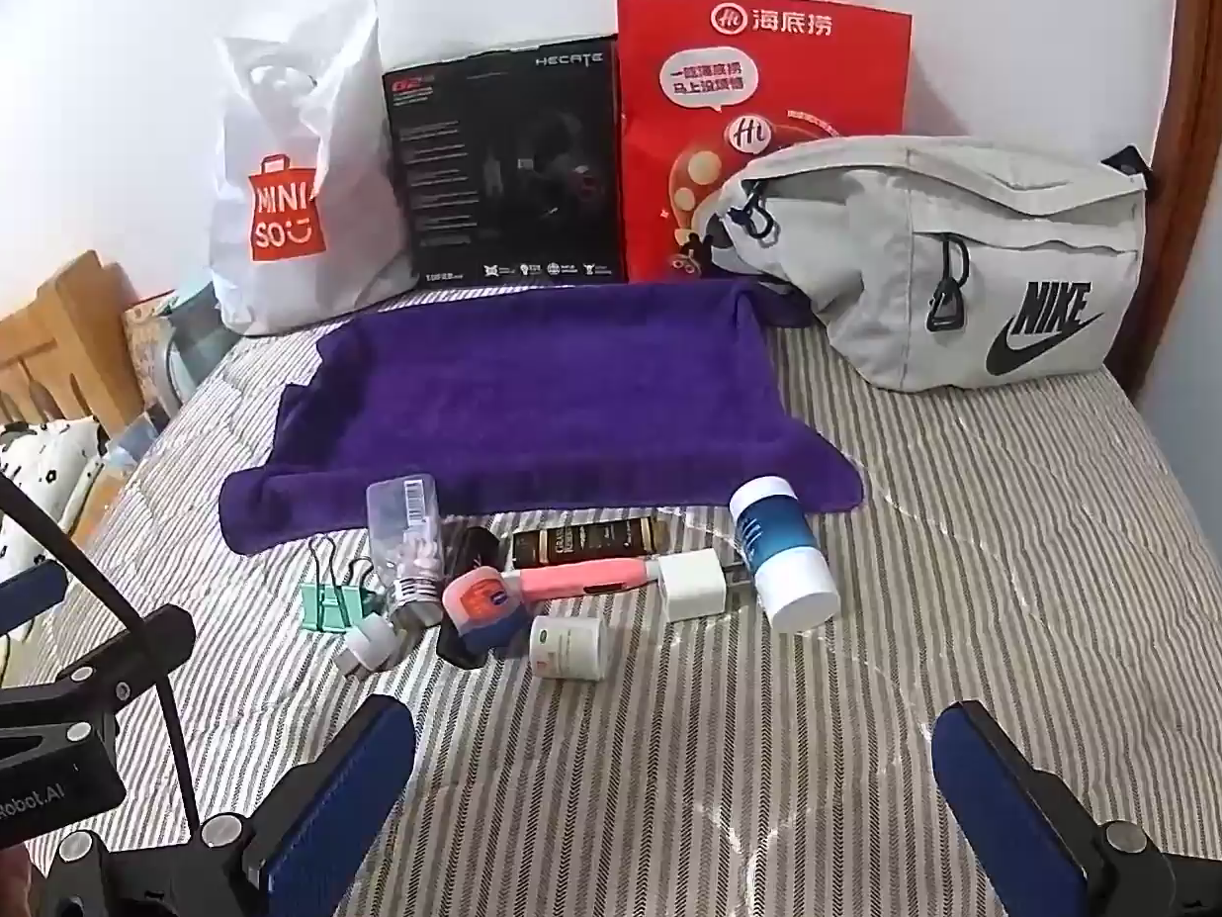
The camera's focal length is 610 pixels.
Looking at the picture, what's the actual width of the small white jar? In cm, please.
3.4 cm
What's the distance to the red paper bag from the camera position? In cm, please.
38.7 cm
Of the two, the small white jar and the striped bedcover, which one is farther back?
The striped bedcover
